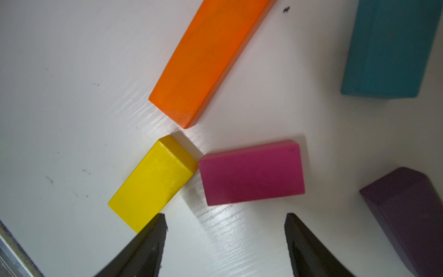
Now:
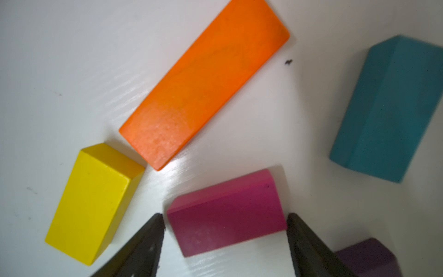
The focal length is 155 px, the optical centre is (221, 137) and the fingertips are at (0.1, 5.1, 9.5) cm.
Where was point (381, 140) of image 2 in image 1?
[389, 56]
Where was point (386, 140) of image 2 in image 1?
[395, 56]
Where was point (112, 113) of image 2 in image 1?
[141, 92]
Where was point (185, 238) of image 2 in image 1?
[211, 189]
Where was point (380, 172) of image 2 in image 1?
[394, 89]
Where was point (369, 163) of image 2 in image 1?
[381, 82]
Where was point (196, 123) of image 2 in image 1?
[212, 78]
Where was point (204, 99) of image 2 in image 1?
[215, 55]
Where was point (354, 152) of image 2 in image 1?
[363, 74]
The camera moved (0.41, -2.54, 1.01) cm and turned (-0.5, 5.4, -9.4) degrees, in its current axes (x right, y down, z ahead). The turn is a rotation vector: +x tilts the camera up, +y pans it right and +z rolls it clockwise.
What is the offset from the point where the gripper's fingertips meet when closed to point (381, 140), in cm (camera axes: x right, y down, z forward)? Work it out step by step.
In image 1: (389, 56)
Lens distortion: small, but non-square pixels can throw off triangulation
Estimated depth ≈ 7.5 cm
Right of the camera = (x - centre x) * depth / focal length = (381 - 221) * 7.5 / 155 = 7.7 cm
Down from the camera = (y - centre y) * depth / focal length = (140 - 137) * 7.5 / 155 = 0.1 cm
From the fingertips = (right, down, depth) - fingertips = (7.7, 0.1, 7.5) - (0.1, 5.1, 9.5) = (7.6, -5.0, -2.0) cm
If I closed now, would that point be between the fingertips? no
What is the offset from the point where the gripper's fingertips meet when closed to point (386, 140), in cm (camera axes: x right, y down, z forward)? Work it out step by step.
In image 1: (395, 56)
Lens distortion: small, but non-square pixels can throw off triangulation
Estimated depth ≈ 7.6 cm
Right of the camera = (x - centre x) * depth / focal length = (386 - 221) * 7.6 / 155 = 8.1 cm
Down from the camera = (y - centre y) * depth / focal length = (140 - 137) * 7.6 / 155 = 0.1 cm
From the fingertips = (right, down, depth) - fingertips = (8.1, 0.1, 7.6) - (0.1, 5.1, 9.5) = (8.0, -5.0, -1.9) cm
If I closed now, would that point be between the fingertips? no
